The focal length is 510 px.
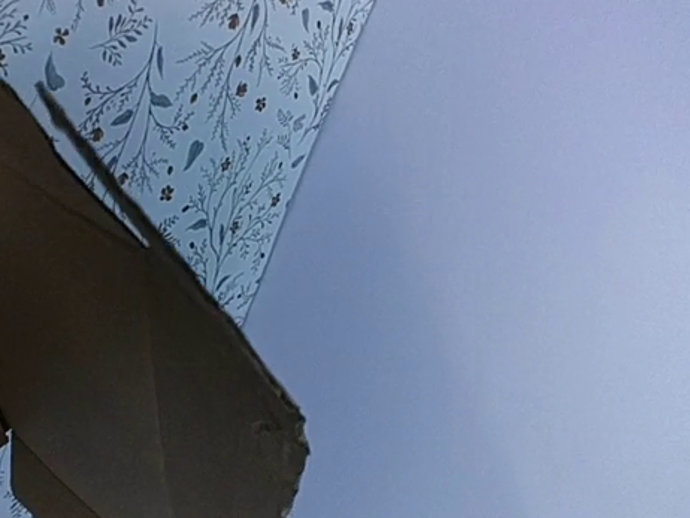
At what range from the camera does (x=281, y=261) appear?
2.233 ft

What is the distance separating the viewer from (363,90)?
0.63 metres

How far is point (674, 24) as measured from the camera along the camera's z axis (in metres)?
0.47

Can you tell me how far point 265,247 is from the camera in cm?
66.1

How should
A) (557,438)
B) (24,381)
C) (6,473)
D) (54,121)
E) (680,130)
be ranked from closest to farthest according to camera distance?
(24,381) → (54,121) → (6,473) → (680,130) → (557,438)

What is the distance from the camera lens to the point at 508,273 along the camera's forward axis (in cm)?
56.5

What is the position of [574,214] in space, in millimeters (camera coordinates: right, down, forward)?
(258, -53, 534)

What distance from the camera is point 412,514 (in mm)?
615

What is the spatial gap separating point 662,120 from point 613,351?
0.27 m

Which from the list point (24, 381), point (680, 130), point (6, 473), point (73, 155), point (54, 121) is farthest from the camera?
point (680, 130)

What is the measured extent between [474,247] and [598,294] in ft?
0.51

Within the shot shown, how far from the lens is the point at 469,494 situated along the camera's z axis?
0.58 meters

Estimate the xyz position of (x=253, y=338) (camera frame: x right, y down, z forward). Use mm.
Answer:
(-129, 111, 703)

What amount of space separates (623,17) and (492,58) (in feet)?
0.57

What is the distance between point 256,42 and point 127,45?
0.503 feet

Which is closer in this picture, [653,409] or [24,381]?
[24,381]

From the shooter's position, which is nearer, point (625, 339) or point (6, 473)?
point (6, 473)

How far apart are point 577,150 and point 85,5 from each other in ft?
1.64

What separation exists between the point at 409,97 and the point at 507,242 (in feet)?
0.69

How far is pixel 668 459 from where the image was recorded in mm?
489

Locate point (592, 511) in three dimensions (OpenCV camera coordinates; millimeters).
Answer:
(310, 302, 523)

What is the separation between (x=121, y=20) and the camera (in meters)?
0.32

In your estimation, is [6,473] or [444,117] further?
[444,117]
